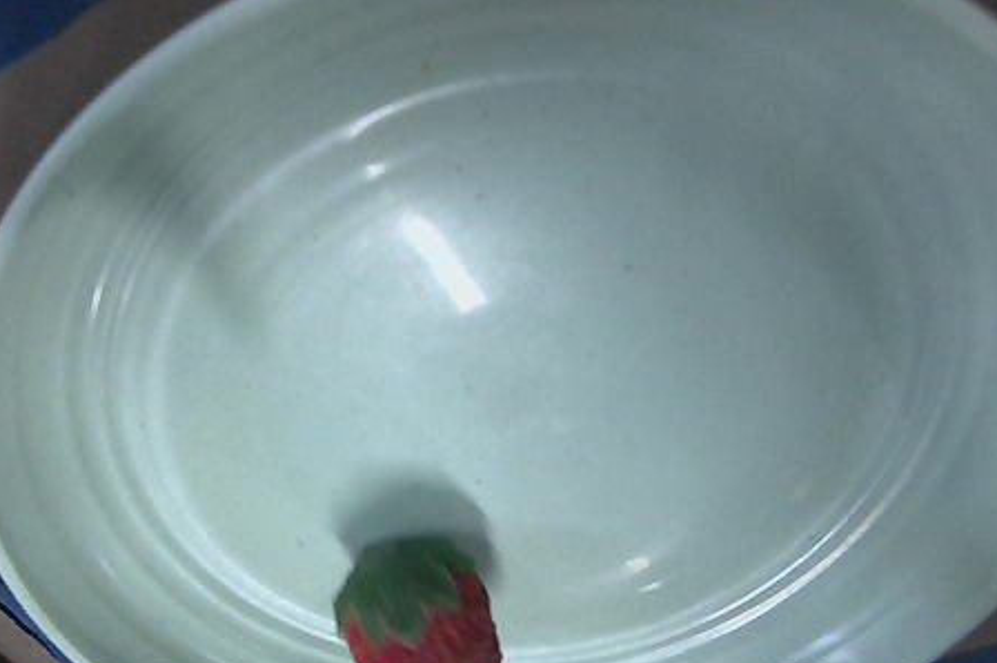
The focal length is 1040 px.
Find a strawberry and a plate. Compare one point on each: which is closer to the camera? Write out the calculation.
Strawberry: pixel (412, 604), depth ≈ 21.1 cm
Plate: pixel (630, 252), depth ≈ 17.0 cm
Depths: 17.0 < 21.1
Answer: plate
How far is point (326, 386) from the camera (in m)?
0.187
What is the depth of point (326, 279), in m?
0.170
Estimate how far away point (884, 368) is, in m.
0.185
